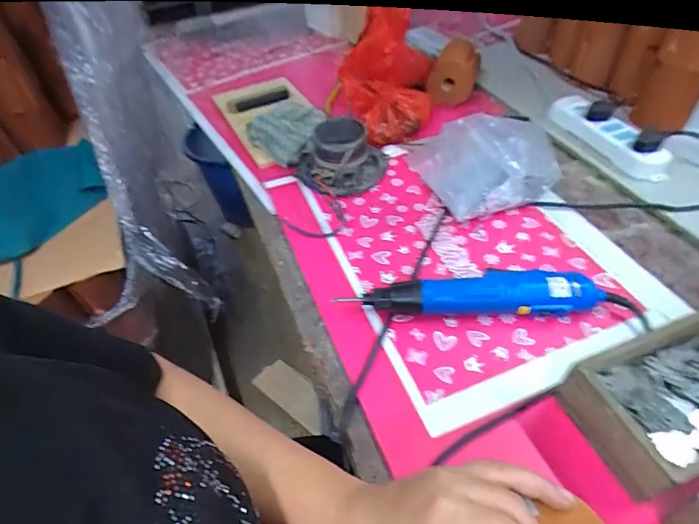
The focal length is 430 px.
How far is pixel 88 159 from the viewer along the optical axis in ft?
2.584

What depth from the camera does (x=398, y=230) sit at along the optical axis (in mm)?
571

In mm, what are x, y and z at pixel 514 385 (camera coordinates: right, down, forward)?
(158, 118, 416)

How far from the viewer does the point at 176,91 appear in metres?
0.859

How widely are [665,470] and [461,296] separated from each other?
0.700 feet

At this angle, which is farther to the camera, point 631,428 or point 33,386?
point 631,428

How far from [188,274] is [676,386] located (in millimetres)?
722

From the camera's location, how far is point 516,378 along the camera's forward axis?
42.0 centimetres

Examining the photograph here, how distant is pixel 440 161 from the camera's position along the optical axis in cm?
58.4

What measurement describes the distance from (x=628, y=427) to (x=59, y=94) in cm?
113.4

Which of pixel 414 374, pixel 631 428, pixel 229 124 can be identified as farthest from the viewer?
pixel 229 124

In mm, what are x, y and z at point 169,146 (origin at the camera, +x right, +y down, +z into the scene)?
(-553, -357, 1333)

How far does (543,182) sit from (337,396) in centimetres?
38.0

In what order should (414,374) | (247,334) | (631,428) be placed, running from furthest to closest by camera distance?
(247,334) → (414,374) → (631,428)

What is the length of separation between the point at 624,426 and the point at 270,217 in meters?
0.460

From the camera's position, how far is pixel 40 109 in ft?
2.938

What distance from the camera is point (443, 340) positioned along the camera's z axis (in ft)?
1.477

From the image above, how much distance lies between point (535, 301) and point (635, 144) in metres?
0.341

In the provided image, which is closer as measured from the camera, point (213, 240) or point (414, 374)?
point (414, 374)

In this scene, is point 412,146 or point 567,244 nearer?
point 567,244

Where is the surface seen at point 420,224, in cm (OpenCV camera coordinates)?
(9.6, -5.1, 58.3)

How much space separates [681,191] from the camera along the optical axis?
59.4 cm

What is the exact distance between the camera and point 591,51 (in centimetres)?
87.3
